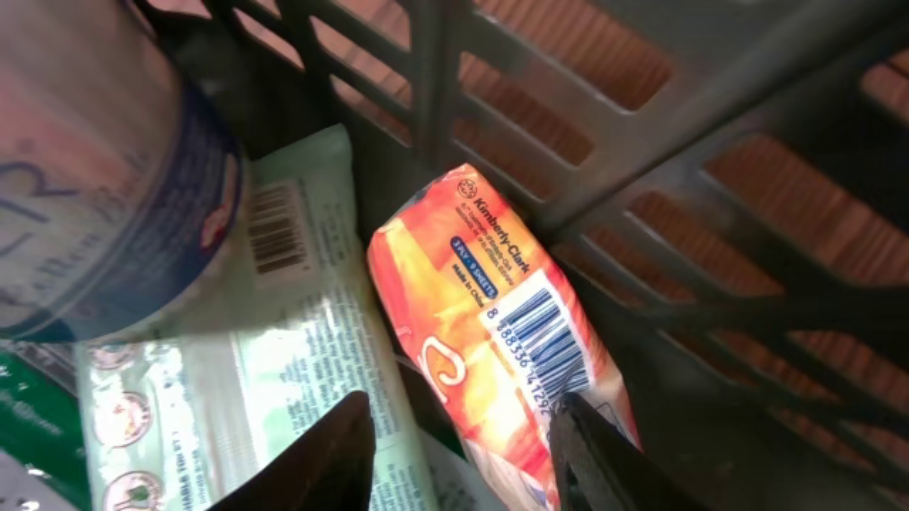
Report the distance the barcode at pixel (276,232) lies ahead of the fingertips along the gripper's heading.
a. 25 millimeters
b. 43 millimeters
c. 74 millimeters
b
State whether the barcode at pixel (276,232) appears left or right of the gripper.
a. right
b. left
b
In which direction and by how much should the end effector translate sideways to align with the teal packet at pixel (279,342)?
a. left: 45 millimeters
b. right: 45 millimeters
a
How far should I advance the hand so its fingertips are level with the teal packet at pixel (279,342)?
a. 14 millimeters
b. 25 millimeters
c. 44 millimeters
b
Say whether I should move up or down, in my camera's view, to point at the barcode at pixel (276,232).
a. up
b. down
a
